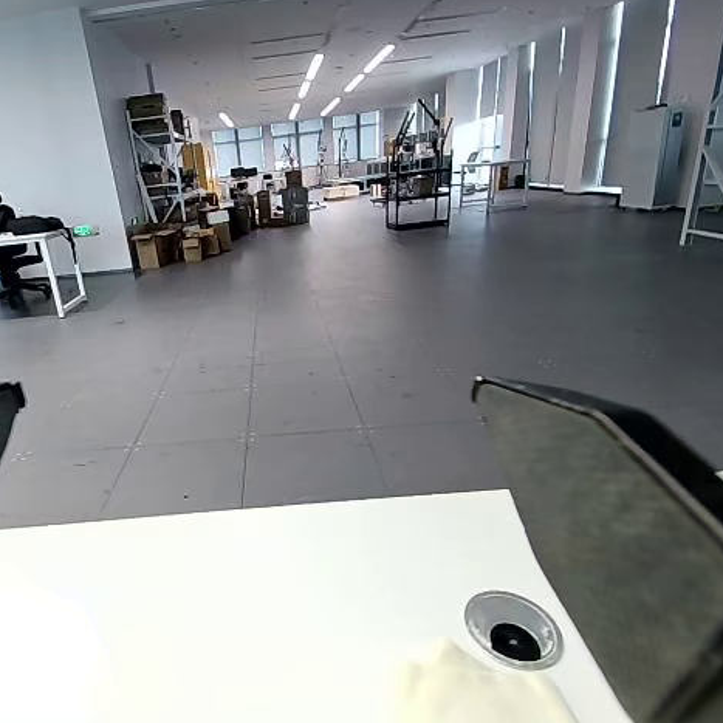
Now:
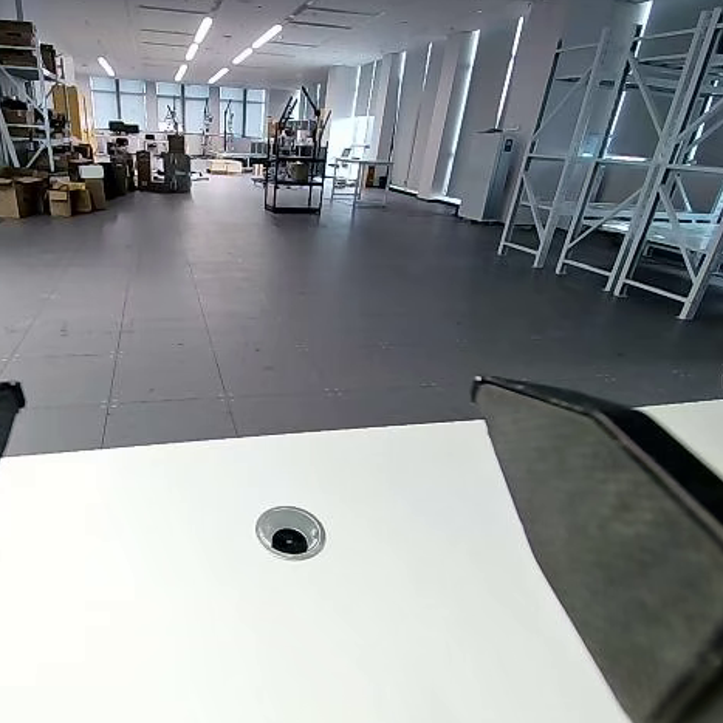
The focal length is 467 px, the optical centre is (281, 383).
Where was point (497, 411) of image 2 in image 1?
on the gripper
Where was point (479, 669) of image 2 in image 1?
out of view
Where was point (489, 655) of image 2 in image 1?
out of view
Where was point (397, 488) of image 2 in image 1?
hidden
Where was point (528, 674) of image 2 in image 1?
out of view
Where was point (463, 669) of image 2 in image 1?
out of view
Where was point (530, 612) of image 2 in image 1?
out of view
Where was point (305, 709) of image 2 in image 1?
out of view
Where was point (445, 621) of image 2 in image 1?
out of view
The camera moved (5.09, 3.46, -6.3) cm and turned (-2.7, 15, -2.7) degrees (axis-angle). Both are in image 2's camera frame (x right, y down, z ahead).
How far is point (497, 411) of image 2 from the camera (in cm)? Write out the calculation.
Match in image 1: it moves with the camera, so can't triangulate
Depth: about 8.8 cm
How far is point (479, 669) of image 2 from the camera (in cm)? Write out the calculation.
Match in image 1: out of view, so can't triangulate
Depth: about 31.3 cm
